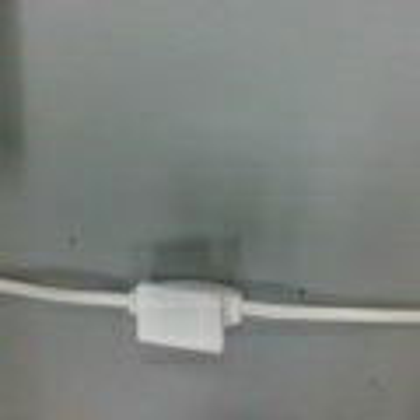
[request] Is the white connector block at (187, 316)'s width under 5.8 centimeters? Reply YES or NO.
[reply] YES
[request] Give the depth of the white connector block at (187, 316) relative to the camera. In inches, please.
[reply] 10.2 inches
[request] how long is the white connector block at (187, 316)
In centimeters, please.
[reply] 5.0 centimeters
